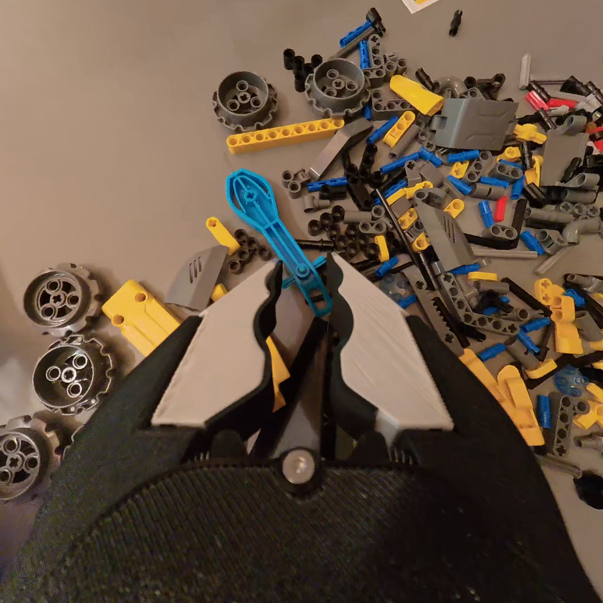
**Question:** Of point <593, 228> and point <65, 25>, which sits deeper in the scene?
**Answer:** Point <65, 25> is farther.

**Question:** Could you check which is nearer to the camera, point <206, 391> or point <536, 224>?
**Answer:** Point <206, 391> is closer.

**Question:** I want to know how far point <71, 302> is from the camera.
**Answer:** Somewhere near 15.0 centimeters.

